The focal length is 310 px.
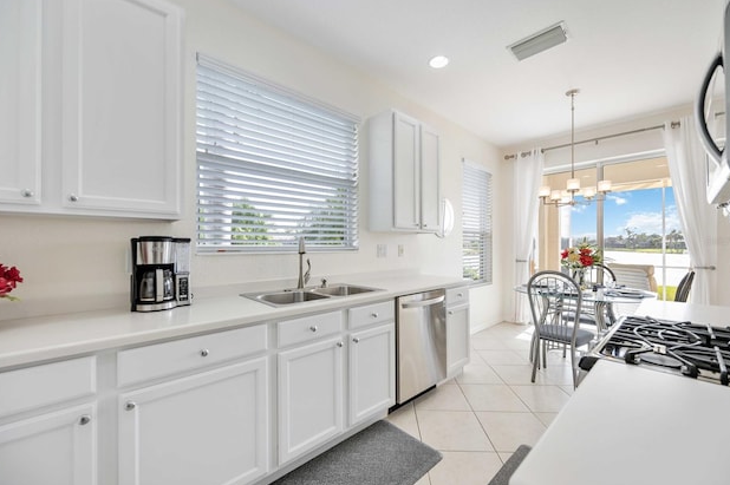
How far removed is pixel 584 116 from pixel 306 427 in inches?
177

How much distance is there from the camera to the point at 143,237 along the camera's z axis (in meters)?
1.53

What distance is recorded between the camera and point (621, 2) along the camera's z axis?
2.03m

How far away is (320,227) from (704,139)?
2.18 meters

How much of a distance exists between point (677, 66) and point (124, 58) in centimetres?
415

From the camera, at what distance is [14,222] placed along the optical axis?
1.40m

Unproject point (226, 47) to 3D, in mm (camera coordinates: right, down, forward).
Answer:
(-905, -1274, 2054)

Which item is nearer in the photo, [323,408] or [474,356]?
[323,408]

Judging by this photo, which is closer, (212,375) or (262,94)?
(212,375)

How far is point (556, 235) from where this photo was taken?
16.8 ft

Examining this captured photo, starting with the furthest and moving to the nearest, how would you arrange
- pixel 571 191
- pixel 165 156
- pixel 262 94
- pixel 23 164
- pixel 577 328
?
pixel 571 191 → pixel 577 328 → pixel 262 94 → pixel 165 156 → pixel 23 164

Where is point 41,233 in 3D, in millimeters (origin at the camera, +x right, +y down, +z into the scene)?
(-1476, -44, 1456)

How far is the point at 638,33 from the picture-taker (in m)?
2.31

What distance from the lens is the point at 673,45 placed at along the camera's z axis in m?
2.43

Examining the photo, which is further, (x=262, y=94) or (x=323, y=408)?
(x=262, y=94)

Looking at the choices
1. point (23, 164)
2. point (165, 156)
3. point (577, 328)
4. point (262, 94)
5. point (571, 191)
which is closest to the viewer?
point (23, 164)

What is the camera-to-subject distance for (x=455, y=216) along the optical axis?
405 cm

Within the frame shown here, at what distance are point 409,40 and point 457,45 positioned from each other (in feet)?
1.30

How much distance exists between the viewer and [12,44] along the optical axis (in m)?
1.20

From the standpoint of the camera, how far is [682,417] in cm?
60

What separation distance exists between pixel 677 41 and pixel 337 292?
329 cm

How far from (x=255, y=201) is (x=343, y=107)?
1166 mm

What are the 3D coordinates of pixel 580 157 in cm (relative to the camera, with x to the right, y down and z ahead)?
(302, -119, 433)
